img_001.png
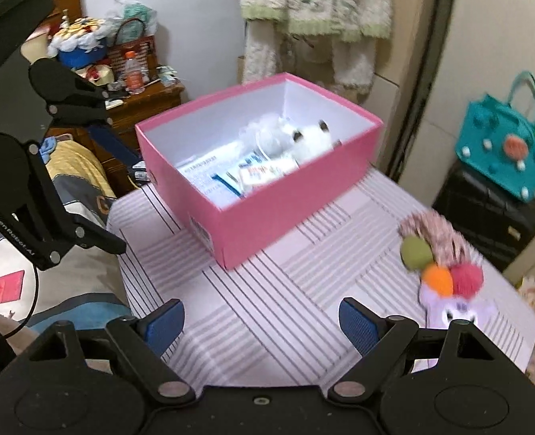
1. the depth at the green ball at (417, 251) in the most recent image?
33.4 cm
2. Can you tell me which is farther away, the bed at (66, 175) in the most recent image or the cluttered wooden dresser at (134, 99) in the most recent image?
the cluttered wooden dresser
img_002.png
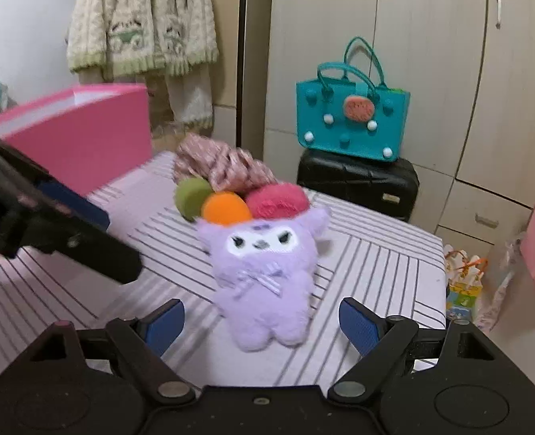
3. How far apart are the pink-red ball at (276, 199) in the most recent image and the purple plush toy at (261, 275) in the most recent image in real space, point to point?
9.1 cm
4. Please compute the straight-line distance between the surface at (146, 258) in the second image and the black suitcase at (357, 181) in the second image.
64.9 cm
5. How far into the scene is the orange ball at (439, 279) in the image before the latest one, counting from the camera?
30.6 cm
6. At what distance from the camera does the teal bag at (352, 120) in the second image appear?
74.2 cm
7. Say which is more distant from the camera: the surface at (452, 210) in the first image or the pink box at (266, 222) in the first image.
the surface at (452, 210) in the first image
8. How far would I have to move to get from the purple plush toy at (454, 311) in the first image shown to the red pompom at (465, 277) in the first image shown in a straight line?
5.7 cm
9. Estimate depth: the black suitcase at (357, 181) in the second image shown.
76.6 cm
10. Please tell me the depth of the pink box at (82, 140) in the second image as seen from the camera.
27.6 cm
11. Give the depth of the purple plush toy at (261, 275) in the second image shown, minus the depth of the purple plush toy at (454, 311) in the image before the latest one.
-9.7 cm
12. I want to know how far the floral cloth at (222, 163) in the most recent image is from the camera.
25.2 cm
